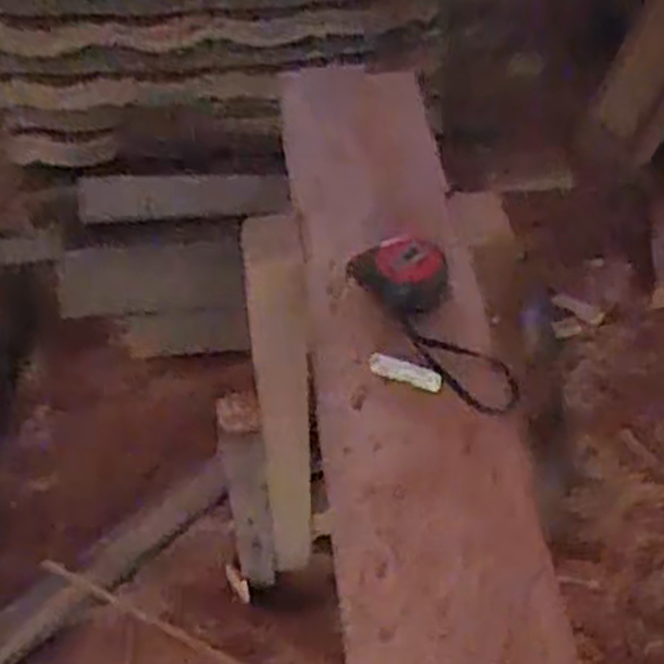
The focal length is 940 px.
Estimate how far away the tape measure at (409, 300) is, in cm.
74.9
